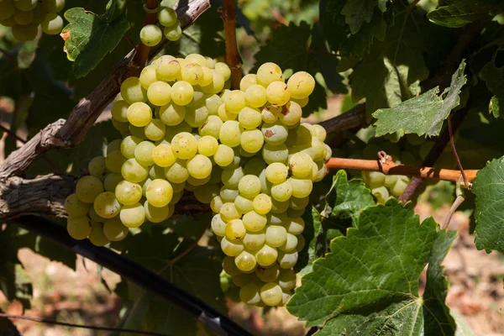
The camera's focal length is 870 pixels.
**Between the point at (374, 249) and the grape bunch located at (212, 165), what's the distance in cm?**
11.9

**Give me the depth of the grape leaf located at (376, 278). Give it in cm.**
56.0

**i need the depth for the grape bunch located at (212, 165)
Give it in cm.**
57.1

